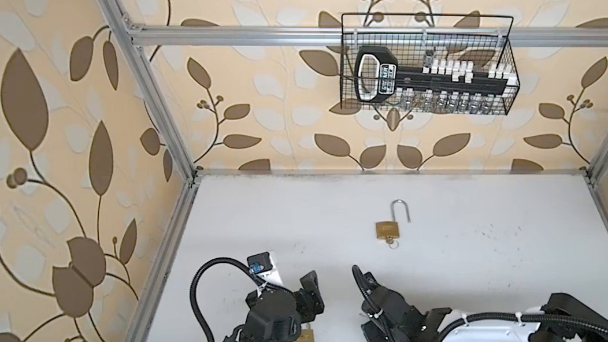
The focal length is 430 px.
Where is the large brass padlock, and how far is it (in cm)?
(385, 228), 108.4 cm
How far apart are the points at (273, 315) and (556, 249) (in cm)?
78.3
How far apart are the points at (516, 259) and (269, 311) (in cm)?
68.2
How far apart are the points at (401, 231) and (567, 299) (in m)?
0.604
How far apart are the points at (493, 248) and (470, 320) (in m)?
0.490
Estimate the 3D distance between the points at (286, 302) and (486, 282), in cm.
55.7
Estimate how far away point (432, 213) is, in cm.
112.8
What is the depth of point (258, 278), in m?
0.669
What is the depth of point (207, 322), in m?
0.667
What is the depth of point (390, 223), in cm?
110.5
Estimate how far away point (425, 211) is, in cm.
113.2
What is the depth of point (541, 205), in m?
1.142
